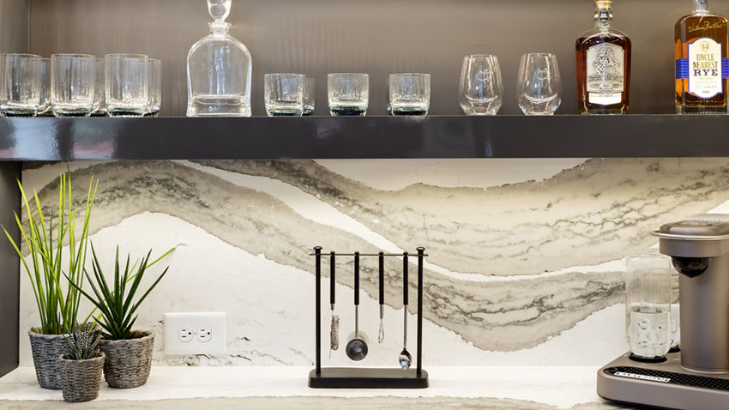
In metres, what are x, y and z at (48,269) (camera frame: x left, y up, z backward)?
(0.63, -0.13, -1.73)

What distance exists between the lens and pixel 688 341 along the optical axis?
1.58m

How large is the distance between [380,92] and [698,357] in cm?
86

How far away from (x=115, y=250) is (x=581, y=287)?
1.05 metres

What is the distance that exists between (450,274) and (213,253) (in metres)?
0.53

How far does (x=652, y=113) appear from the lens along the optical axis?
1.84 metres

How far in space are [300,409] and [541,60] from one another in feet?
2.70

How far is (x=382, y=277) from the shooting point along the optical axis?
1785mm

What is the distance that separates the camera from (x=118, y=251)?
75.4 inches

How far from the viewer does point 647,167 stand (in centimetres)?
185

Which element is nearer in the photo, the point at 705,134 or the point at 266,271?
the point at 705,134

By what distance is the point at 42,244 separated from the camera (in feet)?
5.91

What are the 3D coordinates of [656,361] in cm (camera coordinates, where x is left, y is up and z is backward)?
(-58, -31, -164)

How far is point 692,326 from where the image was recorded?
61.9 inches

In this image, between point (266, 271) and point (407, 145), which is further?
point (266, 271)

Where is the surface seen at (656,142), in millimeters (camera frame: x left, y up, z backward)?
(-560, 119, -1586)

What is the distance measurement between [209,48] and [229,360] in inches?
27.1

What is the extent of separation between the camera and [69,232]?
1938 millimetres

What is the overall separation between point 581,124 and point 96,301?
113 cm

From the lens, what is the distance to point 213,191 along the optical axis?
190 centimetres
